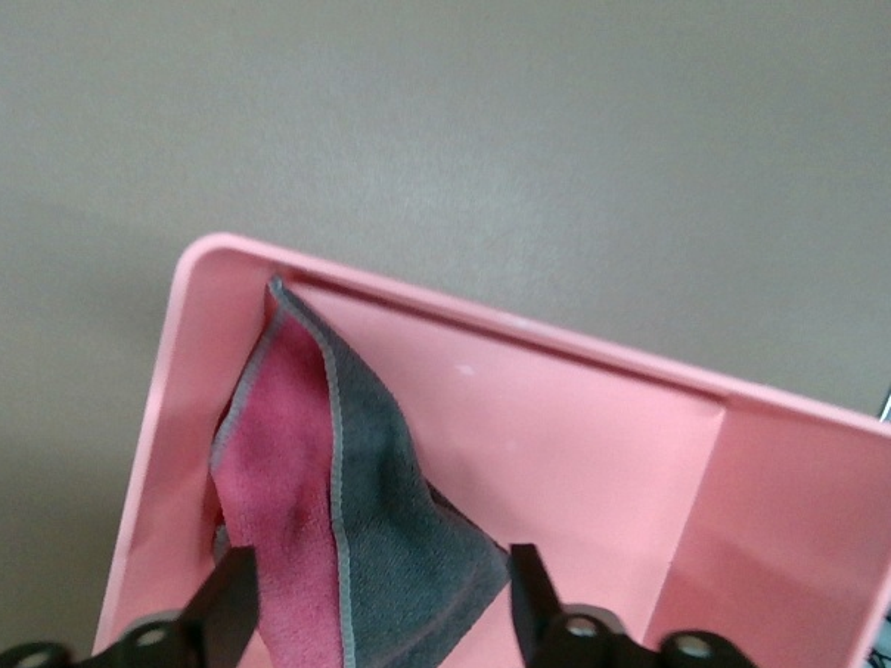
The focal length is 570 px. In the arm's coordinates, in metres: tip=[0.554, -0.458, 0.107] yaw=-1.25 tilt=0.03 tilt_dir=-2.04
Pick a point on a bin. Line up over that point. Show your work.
Bin: pixel (170, 384)
Spot straight below the gripper: (390, 473)
Error right in the image ≈ -0.063 m
Error up in the image ≈ 0.051 m
Image right, in the arm's axes = (cos(yaw), sin(yaw)) = (cos(-1.25), sin(-1.25)) = (0.315, -0.949)
Image up, in the arm's axes = (-sin(yaw), cos(yaw)) = (0.949, 0.315)
Move = error right × image right + error up × image up = -0.063 × (0.315, -0.949) + 0.051 × (0.949, 0.315) = (0.029, 0.076) m
Target = tip + move = (0.554, -0.458) + (0.029, 0.076) = (0.583, -0.382) m
Length of the move = √(0.029² + 0.076²) = 0.081 m
Lined up already (within 0.02 m)? 0.081 ≥ 0.02, so no
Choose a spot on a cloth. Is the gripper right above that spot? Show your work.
Cloth: pixel (347, 503)
Spot straight below the gripper: (390, 473)
Error right in the image ≈ -0.018 m
Error up in the image ≈ -0.009 m
Image right, in the arm's axes = (cos(yaw), sin(yaw)) = (cos(-1.25), sin(-1.25)) = (0.315, -0.949)
Image up, in the arm's axes = (-sin(yaw), cos(yaw)) = (0.949, 0.315)
Move = error right × image right + error up × image up = -0.018 × (0.315, -0.949) + (-0.009) × (0.949, 0.315) = (-0.014, 0.014) m
Target = tip + move = (0.554, -0.458) + (-0.014, 0.014) = (0.540, -0.444) m
Length of the move = √((-0.014)² + 0.014²) = 0.01980 m
Lined up (within 0.02 m)? 0.01980 < 0.02, so yes
